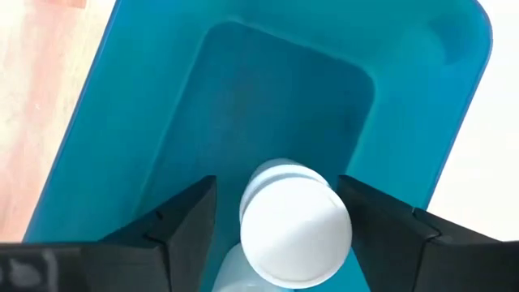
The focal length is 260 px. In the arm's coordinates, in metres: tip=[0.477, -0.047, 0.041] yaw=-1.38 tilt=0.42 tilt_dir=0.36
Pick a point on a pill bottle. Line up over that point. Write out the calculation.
Pill bottle: pixel (293, 229)
Going straight down, the gripper lands at: (283, 189)
Error right in the picture ≈ 0.003 m
Error up in the picture ≈ -0.010 m
Picture right, in the arm's axes = (cos(yaw), sin(yaw)) = (cos(-1.38), sin(-1.38)) = (0.190, -0.982)
Picture up, in the arm's axes = (-sin(yaw), cos(yaw)) = (0.982, 0.190)
Move = error right * picture right + error up * picture up = 0.003 * (0.190, -0.982) + (-0.010) * (0.982, 0.190) = (-0.009, -0.005) m
Target = tip + move = (0.477, -0.047) + (-0.009, -0.005) = (0.468, -0.052) m
Distance to move = sqrt((-0.009)^2 + (-0.005)^2) = 0.010 m
Lined up already (within 0.02 m)? 0.010 < 0.02, so yes
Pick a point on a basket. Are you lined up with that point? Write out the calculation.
Basket: pixel (163, 122)
Going straight down, the gripper lands at: (283, 189)
Error right in the picture ≈ -0.071 m
Error up in the picture ≈ 0.035 m
Picture right, in the arm's axes = (cos(yaw), sin(yaw)) = (cos(-1.38), sin(-1.38)) = (0.190, -0.982)
Picture up, in the arm's axes = (-sin(yaw), cos(yaw)) = (0.982, 0.190)
Move = error right * picture right + error up * picture up = -0.071 * (0.190, -0.982) + 0.035 * (0.982, 0.190) = (0.021, 0.076) m
Target = tip + move = (0.477, -0.047) + (0.021, 0.076) = (0.498, 0.029) m
Distance to move = sqrt(0.021^2 + 0.076^2) = 0.079 m
Lined up (within 0.02 m)? 0.079 >= 0.02, so no
